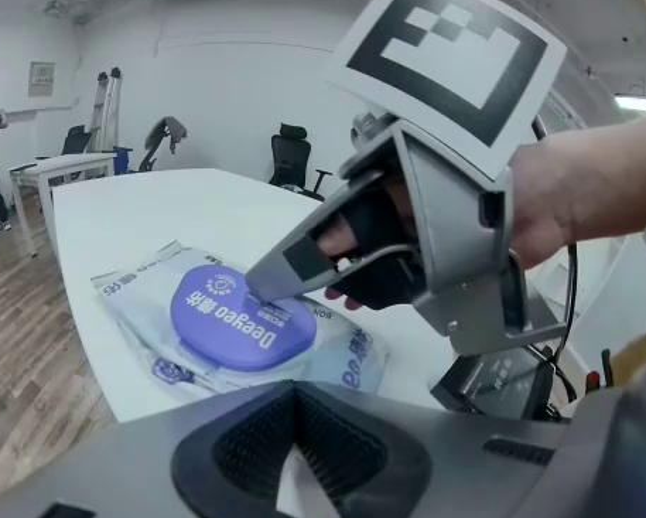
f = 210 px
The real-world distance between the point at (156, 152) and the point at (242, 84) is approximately 1.51 metres.
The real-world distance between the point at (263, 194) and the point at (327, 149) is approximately 2.27 metres.
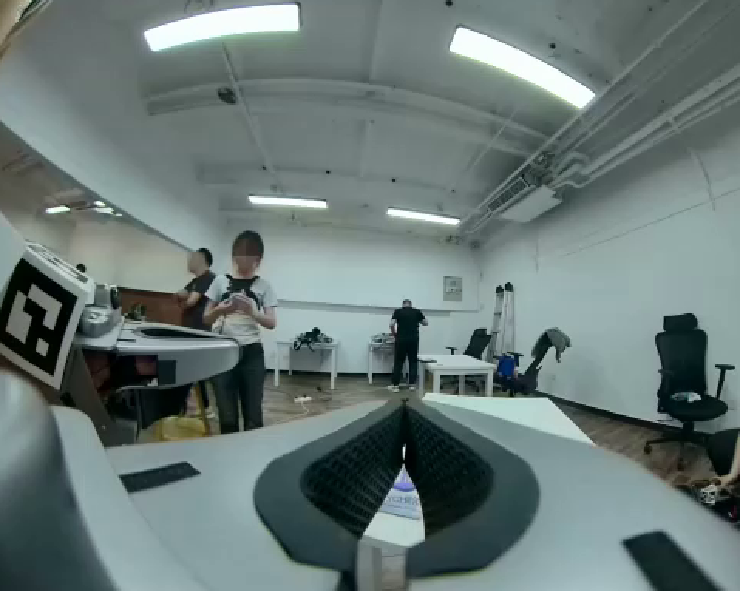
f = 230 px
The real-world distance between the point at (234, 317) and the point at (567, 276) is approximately 3.76 metres.
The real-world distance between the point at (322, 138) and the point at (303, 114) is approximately 0.41 metres.
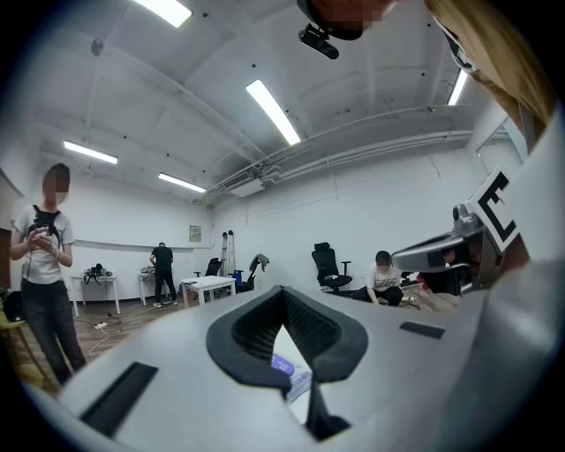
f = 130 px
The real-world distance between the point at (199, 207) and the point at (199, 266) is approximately 2.06 metres.
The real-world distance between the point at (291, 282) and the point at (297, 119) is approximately 3.63 metres.
